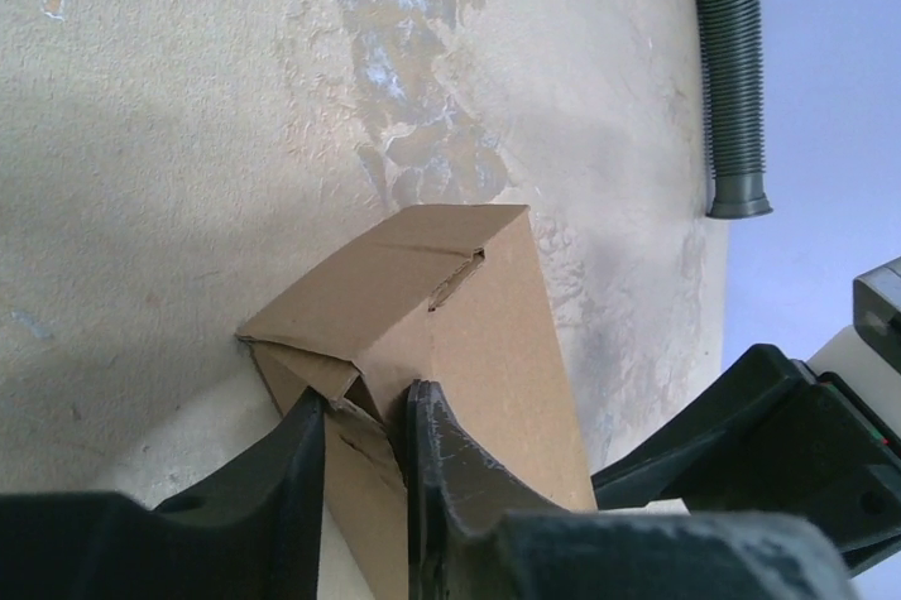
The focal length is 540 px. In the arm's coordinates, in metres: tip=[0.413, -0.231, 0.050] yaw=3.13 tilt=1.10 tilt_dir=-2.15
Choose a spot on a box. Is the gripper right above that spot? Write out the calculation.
Box: pixel (422, 306)
Where the gripper would land: (377, 390)
Error right in the image ≈ 0.005 m
Error up in the image ≈ 0.023 m
Image right, in the arm's axes = (cos(yaw), sin(yaw)) = (cos(3.13), sin(3.13)) = (-1.000, 0.012)
Image up, in the arm's axes = (-sin(yaw), cos(yaw)) = (-0.012, -1.000)
Move = error right × image right + error up × image up = 0.005 × (-1.000, 0.012) + 0.023 × (-0.012, -1.000) = (-0.005, -0.023) m
Target = tip + move = (0.413, -0.231) + (-0.005, -0.023) = (0.408, -0.254) m
Length of the move = √((-0.005)² + (-0.023)²) = 0.024 m
Lined up (within 0.02 m)? 0.024 ≥ 0.02, so no
